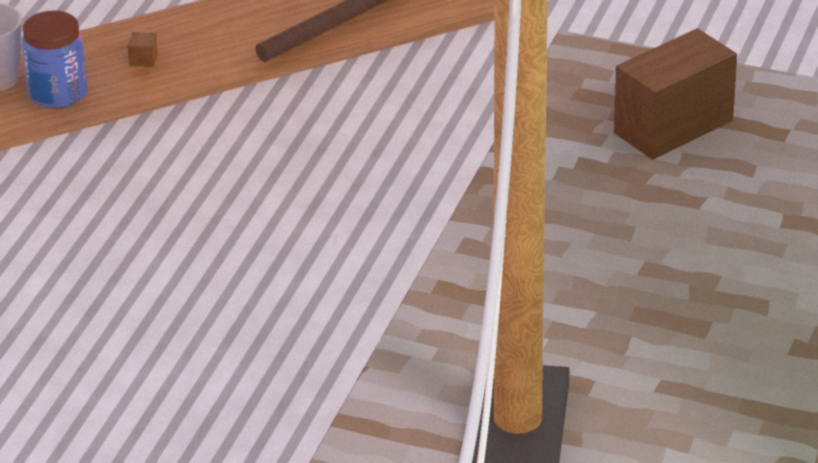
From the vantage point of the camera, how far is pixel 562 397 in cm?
176.8

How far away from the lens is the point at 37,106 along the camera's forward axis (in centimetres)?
363.0

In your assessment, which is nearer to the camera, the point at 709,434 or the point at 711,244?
the point at 709,434

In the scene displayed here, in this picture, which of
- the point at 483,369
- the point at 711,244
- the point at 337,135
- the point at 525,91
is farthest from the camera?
the point at 337,135

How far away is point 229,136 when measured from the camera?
3596 millimetres

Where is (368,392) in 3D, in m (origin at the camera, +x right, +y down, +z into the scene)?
(-0.024, 0.097, 1.797)

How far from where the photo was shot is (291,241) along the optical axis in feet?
11.253

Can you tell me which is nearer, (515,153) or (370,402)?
(515,153)

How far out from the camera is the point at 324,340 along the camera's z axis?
3.287 metres

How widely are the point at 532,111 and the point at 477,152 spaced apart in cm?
195.7

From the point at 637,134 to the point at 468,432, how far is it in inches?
23.39

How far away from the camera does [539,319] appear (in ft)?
5.572

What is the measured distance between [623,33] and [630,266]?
74.55 inches

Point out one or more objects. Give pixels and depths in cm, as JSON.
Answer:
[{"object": "block", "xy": [674, 93], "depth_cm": 195.9}]

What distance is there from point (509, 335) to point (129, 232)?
5.877 feet

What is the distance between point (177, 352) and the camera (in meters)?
3.275

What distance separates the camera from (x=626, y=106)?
1.979 m

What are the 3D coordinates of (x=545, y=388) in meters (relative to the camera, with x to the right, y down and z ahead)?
(0.081, 0.093, 1.774)
